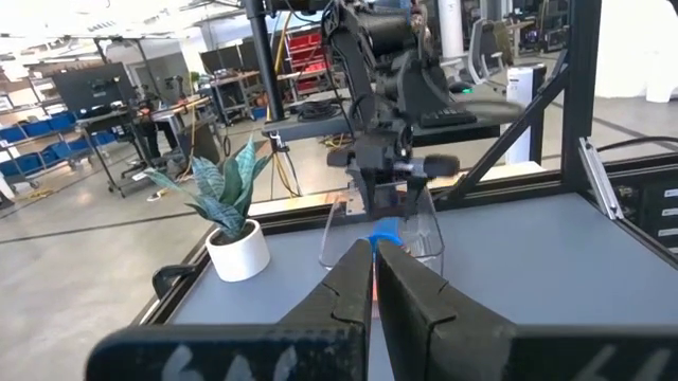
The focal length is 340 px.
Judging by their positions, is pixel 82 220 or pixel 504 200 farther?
pixel 82 220

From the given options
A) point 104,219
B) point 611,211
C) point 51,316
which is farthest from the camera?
point 104,219

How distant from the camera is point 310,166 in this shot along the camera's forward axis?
353.1 cm

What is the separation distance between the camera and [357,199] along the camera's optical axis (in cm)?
62.7

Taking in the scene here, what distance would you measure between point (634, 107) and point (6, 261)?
5.97 m

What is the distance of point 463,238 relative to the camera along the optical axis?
57.9 centimetres

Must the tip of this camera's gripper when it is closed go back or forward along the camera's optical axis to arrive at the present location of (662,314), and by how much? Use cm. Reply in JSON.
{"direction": "forward", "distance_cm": 26.4}

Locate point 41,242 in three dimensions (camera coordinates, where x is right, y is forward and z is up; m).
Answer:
(-2.888, 3.263, -0.475)

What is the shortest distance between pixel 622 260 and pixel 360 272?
53.6 centimetres

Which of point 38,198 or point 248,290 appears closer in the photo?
point 248,290

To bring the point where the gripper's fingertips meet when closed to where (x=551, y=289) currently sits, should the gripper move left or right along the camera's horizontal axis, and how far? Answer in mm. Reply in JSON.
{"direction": "right", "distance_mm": 260}

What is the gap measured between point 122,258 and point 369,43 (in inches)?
112.55

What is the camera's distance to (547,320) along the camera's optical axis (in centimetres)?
39.8

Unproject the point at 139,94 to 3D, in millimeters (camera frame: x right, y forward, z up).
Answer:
(-2448, 4109, 1196)

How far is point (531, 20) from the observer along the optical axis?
13.157 ft

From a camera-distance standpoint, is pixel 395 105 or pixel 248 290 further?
pixel 248 290

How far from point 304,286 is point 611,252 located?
1.473 ft

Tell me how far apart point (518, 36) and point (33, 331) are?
5216mm

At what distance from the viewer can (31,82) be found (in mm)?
4446

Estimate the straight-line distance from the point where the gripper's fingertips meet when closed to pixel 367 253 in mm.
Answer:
17

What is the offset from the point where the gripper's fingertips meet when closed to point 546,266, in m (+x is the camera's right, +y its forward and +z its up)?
(0.276, 0.368, -0.083)

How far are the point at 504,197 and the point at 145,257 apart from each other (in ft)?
8.71

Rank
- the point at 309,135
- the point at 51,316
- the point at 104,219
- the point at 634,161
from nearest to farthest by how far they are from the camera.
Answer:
1. the point at 634,161
2. the point at 309,135
3. the point at 51,316
4. the point at 104,219

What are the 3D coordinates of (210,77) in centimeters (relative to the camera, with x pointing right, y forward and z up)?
(-190.1, 492.9, 167.5)

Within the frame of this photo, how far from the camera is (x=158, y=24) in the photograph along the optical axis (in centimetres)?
463.8

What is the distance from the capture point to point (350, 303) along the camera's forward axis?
2.56 inches

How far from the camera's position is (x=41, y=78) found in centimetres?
448.3
